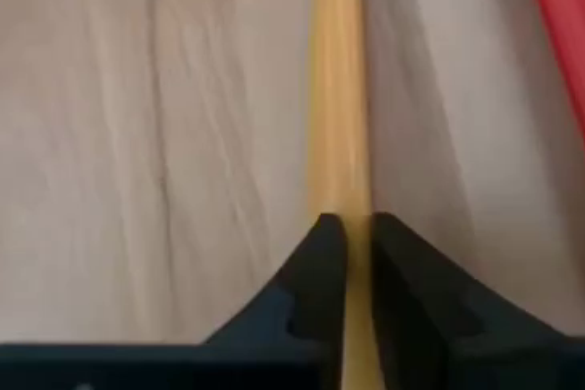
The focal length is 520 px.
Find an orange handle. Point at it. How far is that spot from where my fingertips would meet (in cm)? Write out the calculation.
Where the fingertips would meet: at (347, 234), depth ≈ 10.9 cm
Orange handle: at (338, 135), depth ≈ 9.7 cm
Ahead = object depth - fingertip depth = 9.7 - 10.9 = -1.2 cm
Right of the fingertips ≈ -0.3 cm
Down from the fingertips ≈ -2.1 cm
Total distance = sqrt(ahead^2 + right^2 + down^2) = sqrt((-1.2)^2 + (-0.3)^2 + (-2.1)^2) = 2.4 cm
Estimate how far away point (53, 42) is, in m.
0.121
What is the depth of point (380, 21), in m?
0.102
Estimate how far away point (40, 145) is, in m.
0.118
